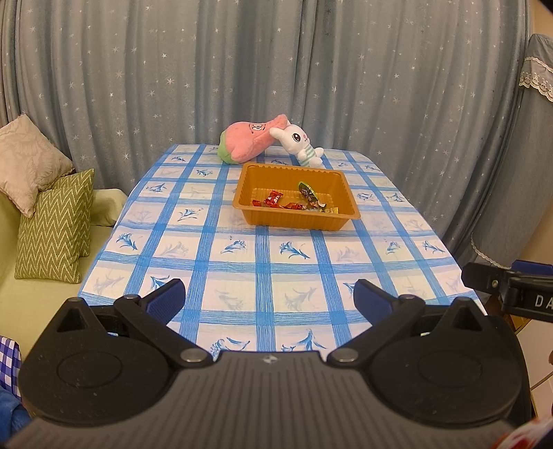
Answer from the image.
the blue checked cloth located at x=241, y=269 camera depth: 467 millimetres
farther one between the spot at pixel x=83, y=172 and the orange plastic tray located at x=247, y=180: the spot at pixel x=83, y=172
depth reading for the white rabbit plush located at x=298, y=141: 771 millimetres
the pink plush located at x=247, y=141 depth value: 771 millimetres
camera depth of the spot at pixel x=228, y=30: 763 millimetres
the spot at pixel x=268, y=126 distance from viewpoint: 788 millimetres
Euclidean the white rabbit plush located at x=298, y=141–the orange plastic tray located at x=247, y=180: 241 millimetres
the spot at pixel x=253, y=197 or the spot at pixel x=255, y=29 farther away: the spot at pixel x=255, y=29
